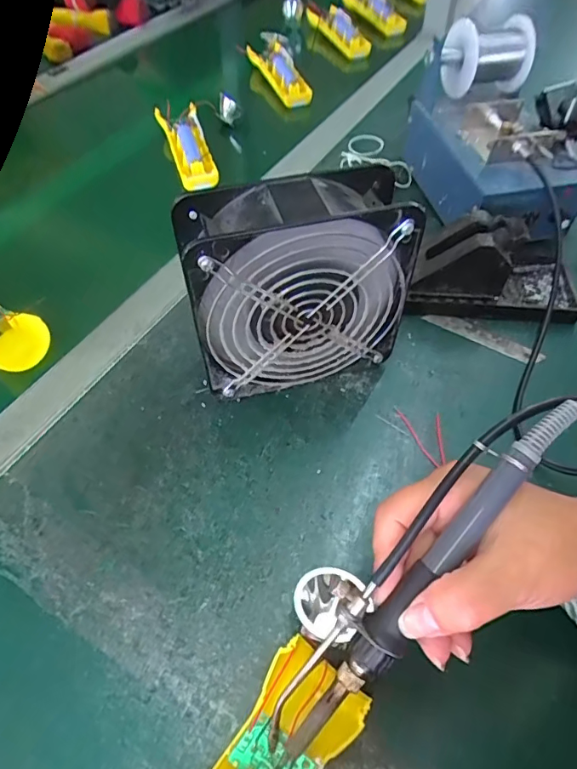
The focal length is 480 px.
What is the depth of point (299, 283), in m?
0.312
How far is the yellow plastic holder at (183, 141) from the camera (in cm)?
58.9
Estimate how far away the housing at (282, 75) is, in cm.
72.8
